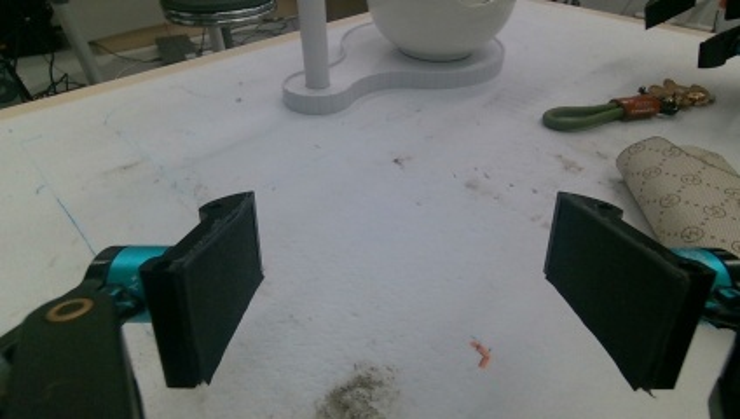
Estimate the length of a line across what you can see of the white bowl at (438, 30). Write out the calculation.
Actual size ≈ 10.5 cm
Opposite edges: (379, 30), (498, 30)
Size in pixels = 498 − 379 = 119 px
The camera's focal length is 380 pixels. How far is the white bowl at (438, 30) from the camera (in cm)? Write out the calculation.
Depth = focal length × actual size / size in pixels = 380 × 10.5 / 119 = 33.5 cm
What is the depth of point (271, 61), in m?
0.38
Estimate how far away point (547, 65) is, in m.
0.39
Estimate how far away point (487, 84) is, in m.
0.35
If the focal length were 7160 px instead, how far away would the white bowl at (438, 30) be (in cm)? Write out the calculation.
Depth = focal length × actual size / size in pixels = 7160 × 10.5 / 119 = 631.8 cm
